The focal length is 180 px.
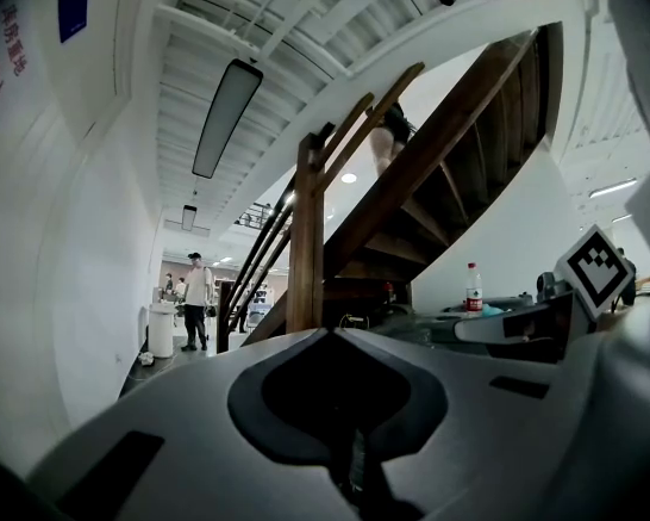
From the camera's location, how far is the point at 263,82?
34.88 inches

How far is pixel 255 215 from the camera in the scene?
489.2cm

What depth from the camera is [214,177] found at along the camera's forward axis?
194.7 centimetres

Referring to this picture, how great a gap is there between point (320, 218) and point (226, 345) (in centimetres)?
238.1

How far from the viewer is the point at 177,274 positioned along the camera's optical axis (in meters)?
4.579

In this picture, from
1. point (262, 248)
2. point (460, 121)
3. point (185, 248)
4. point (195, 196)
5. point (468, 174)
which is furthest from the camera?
point (185, 248)

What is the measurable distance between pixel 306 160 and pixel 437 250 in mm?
1485

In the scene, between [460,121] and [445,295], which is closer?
[460,121]

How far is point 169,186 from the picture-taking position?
2000 mm

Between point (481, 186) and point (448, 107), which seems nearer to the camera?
point (448, 107)

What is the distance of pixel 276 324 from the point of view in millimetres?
1382

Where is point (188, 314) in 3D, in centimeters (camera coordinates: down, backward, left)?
(101.2, -277.5, 244.2)

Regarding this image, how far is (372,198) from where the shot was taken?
2.797 ft

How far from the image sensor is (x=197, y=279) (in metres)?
2.849

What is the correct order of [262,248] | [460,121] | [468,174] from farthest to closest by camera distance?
1. [262,248]
2. [468,174]
3. [460,121]

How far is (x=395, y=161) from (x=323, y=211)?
524 mm

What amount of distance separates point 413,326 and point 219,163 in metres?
2.323

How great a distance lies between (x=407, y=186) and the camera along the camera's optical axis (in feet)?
2.345

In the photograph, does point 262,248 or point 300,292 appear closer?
point 300,292

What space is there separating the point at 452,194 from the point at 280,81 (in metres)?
1.393

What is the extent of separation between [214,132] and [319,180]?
831 mm

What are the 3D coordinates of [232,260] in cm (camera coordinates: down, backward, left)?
(3.7, -549.5, 298.9)

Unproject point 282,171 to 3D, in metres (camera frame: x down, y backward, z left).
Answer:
(-0.863, -1.596, 0.414)
